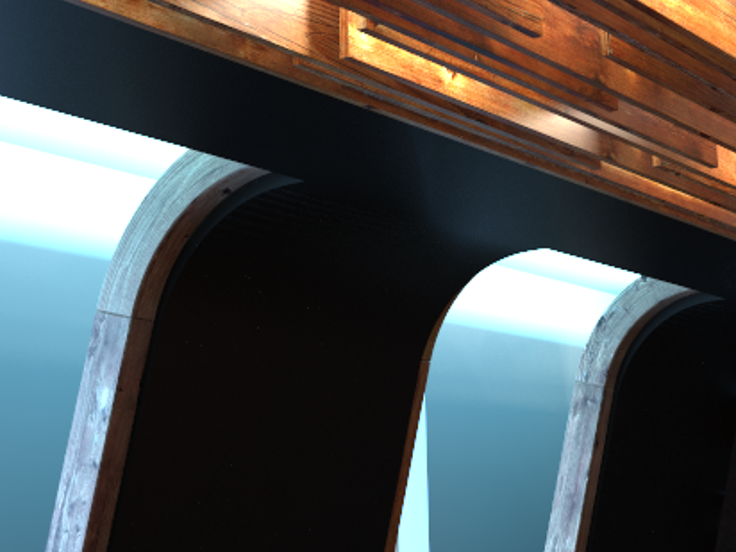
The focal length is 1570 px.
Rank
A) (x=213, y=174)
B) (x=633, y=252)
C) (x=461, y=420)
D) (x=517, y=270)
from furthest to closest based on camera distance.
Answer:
(x=517, y=270) → (x=461, y=420) → (x=633, y=252) → (x=213, y=174)

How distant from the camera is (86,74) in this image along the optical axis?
159 inches

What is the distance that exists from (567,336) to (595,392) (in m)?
2.12

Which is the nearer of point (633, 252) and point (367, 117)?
point (367, 117)

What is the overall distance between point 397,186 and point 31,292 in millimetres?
2047

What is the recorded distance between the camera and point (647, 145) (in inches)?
173

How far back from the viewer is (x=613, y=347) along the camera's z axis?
8.02 m

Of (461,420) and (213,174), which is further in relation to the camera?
(461,420)

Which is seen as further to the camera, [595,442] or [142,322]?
[595,442]

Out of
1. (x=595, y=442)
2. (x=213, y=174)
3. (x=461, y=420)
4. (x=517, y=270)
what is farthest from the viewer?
(x=517, y=270)

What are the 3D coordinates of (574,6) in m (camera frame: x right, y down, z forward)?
(0.44, -0.57, 3.27)

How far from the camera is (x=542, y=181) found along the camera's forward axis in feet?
17.2

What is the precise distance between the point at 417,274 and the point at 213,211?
3.92 feet

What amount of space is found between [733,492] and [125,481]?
4.84m

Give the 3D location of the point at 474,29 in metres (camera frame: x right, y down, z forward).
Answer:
(0.23, -0.53, 3.36)

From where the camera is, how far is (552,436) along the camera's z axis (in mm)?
9858

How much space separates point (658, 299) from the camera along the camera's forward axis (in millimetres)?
7893

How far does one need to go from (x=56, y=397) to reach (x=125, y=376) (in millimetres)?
1343

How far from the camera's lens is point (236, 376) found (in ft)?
19.2

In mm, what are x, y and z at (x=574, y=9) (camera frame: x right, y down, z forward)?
(438, -566, 3282)

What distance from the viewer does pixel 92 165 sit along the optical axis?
23.0 ft

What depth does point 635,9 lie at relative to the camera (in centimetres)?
332

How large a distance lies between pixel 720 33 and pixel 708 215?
1893 mm
